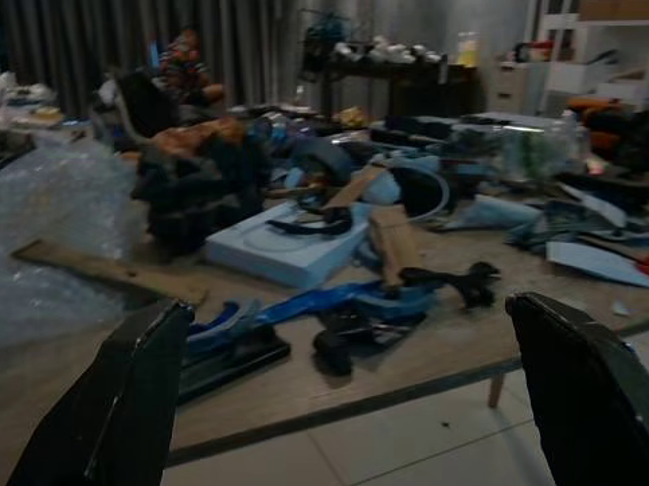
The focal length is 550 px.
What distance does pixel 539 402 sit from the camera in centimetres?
9.6

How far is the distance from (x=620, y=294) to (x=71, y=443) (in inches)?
18.77

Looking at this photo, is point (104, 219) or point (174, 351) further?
point (104, 219)

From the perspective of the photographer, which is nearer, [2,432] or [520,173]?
[2,432]

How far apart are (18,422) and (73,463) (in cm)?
27.0

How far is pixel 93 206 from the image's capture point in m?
0.478

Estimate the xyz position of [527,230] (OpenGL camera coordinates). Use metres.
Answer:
(0.207, 0.013, -0.562)

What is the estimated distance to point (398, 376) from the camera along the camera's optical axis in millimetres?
348

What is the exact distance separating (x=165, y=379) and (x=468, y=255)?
46.2 centimetres

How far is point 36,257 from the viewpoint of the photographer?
1.363 ft

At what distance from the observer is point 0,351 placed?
34.9cm

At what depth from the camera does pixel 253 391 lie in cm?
32.8

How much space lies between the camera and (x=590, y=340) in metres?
0.083

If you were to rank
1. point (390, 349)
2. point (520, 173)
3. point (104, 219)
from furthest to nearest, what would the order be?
point (520, 173)
point (104, 219)
point (390, 349)

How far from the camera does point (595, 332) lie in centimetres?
8.6

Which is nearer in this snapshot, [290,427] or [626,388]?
[626,388]

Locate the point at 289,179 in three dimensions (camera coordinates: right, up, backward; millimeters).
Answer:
(-47, 85, -720)

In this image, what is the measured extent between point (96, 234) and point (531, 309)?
1.428 ft

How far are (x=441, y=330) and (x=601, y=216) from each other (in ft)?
0.935

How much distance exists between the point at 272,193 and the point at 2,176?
28.9 cm

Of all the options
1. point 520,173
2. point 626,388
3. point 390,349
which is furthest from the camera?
point 520,173

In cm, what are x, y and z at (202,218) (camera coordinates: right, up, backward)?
(-11.9, 2.5, -52.5)

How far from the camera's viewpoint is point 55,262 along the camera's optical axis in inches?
16.54
